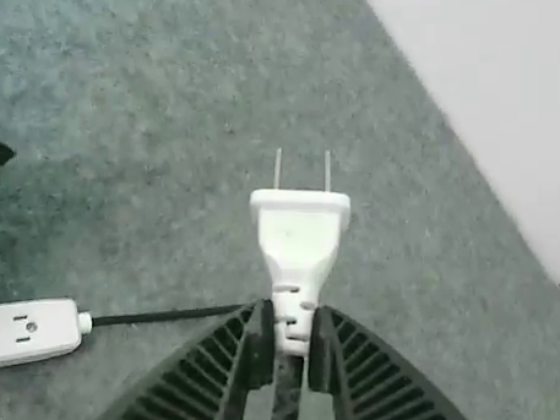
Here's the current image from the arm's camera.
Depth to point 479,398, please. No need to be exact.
Around 43 cm.
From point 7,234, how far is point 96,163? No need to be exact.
About 7 cm.
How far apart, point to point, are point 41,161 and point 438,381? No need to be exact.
The distance is about 32 cm.
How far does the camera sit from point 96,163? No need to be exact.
The depth is 38 cm.
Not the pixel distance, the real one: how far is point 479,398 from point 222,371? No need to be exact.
About 39 cm, straight-line.
